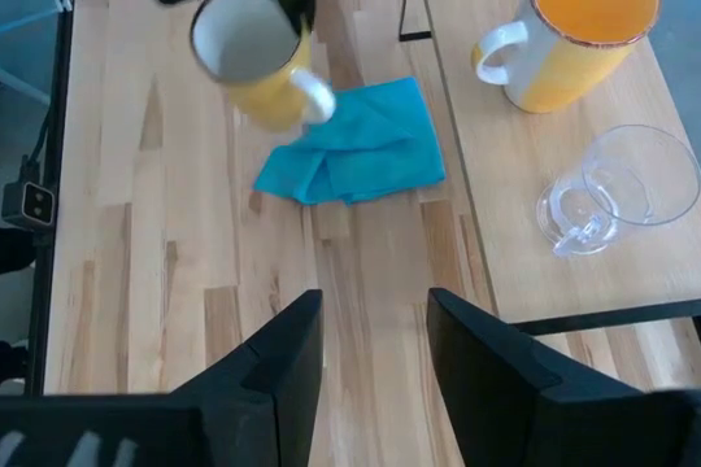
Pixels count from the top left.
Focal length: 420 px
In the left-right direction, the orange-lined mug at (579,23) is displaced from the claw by 168 mm to the right.
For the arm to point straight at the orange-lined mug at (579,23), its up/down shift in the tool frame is 94 mm up.
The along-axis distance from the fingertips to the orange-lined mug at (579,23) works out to 252 mm.
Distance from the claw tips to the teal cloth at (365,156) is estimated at 426 mm.
